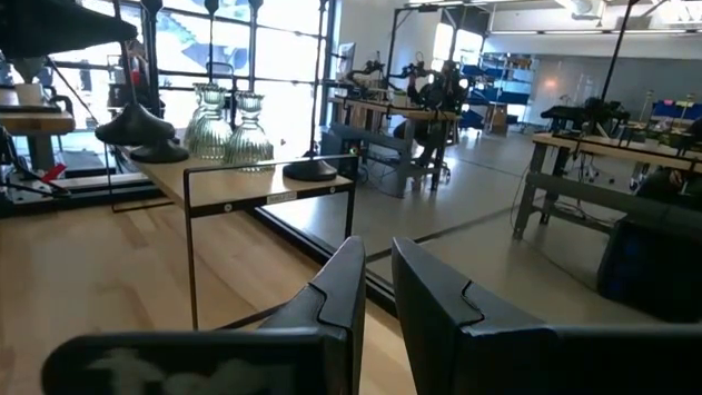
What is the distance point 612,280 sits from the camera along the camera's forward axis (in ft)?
7.015

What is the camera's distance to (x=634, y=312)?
6.720ft

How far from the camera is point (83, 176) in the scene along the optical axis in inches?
74.47

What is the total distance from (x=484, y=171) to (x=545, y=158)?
1.963 m

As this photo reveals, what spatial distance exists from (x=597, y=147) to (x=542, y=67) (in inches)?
112.93

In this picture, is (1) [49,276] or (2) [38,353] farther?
(1) [49,276]

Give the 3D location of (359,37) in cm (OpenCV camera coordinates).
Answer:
(10.5, -190.8, 428.7)

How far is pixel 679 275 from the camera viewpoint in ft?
6.229

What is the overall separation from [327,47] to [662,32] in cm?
390.6

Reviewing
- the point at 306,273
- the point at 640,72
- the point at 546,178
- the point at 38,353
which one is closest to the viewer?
the point at 38,353

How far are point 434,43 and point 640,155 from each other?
115.96 inches

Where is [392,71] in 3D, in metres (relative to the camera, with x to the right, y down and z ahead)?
(0.512, -1.567, 4.498)

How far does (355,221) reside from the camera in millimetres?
2966

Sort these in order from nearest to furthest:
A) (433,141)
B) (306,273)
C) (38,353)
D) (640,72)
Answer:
(38,353) → (306,273) → (433,141) → (640,72)

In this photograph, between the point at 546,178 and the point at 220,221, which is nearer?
the point at 220,221

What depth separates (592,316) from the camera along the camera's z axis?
6.487 feet

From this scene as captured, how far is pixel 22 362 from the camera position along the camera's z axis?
1.047 feet

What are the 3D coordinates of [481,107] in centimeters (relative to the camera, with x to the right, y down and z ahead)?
(182.0, -126.1, 504.5)

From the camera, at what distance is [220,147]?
0.480 m

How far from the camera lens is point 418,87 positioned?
390.7 centimetres

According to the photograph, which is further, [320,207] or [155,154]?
[320,207]

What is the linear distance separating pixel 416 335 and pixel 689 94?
569.1 centimetres
